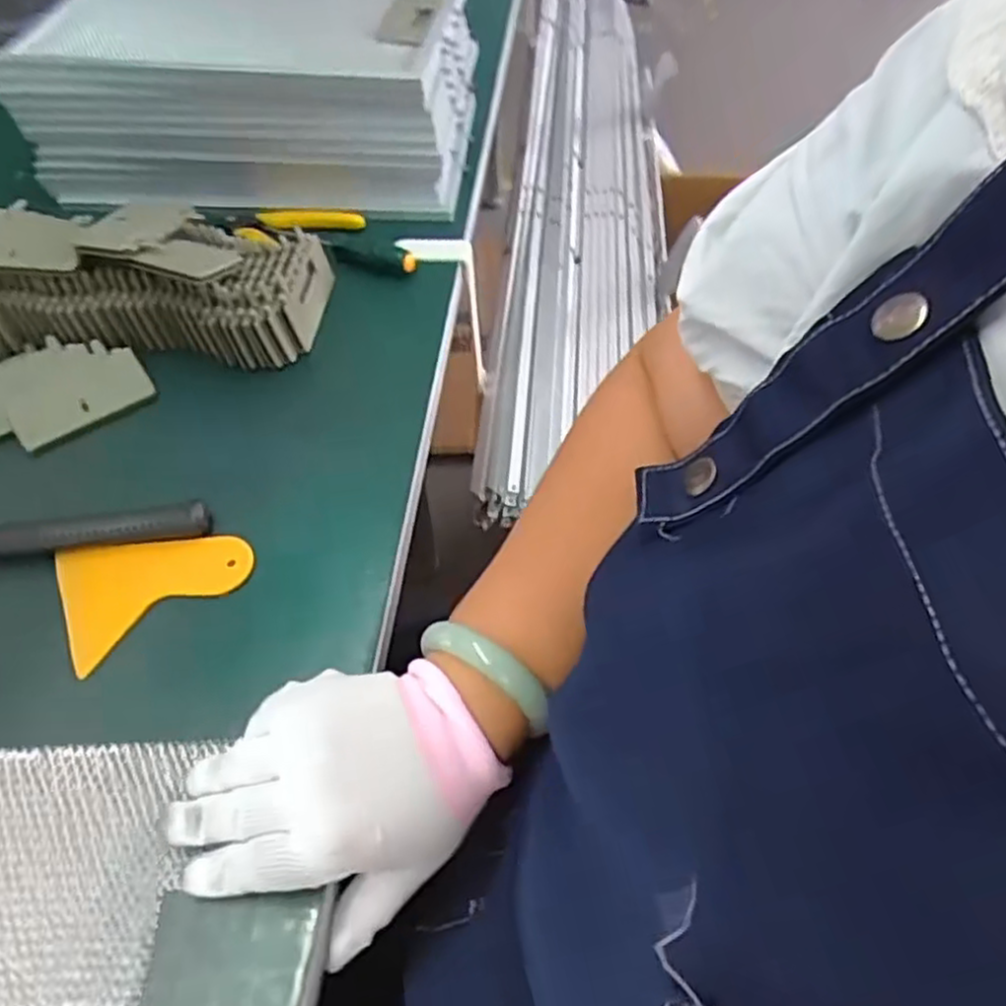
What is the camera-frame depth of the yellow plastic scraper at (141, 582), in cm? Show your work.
Opposite edges: (58, 593), (255, 558)
True size parallel to the image plane ≈ 11.2 cm
Apparent size = √((255 − 58)² + (593 − 558)²) = 200 px
Focal length ≈ 740 px
Depth = focal length × true size ÷ apparent size = 740 × 11.2 ÷ 200 = 41.4 cm
